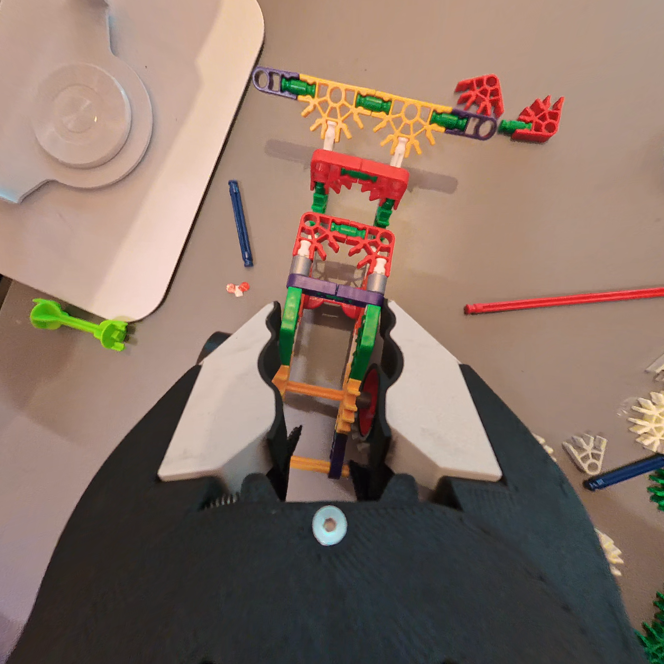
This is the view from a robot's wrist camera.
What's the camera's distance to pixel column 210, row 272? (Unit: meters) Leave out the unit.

0.184

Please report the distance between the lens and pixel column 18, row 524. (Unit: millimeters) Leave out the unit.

194

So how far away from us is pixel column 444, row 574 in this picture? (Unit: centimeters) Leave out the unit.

4.3

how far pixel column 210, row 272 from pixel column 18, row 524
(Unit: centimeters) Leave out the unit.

22.2

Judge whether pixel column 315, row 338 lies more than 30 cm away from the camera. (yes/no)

No

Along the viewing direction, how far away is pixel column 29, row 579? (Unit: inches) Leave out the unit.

7.7

